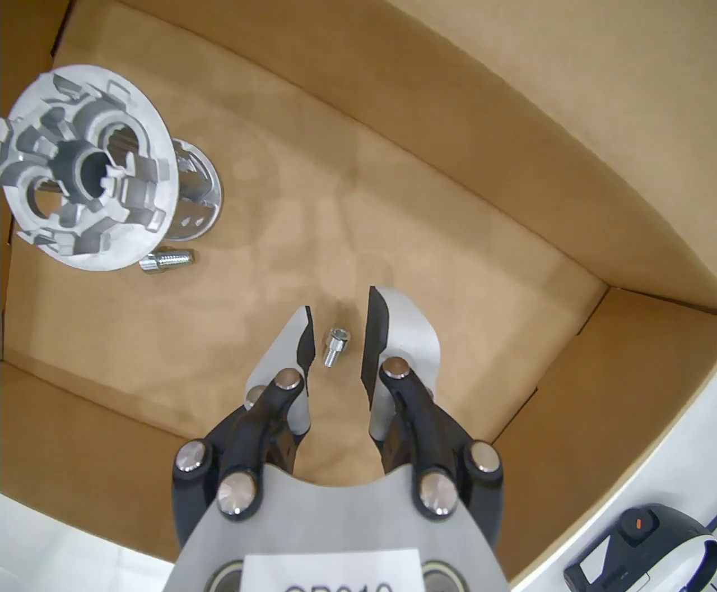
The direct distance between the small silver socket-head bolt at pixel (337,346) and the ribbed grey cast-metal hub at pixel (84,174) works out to 117 millimetres.
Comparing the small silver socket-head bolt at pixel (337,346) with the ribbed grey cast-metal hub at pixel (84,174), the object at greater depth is the small silver socket-head bolt.
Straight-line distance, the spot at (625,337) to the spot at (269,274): 190 millimetres.
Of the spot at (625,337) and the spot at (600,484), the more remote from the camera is the spot at (625,337).
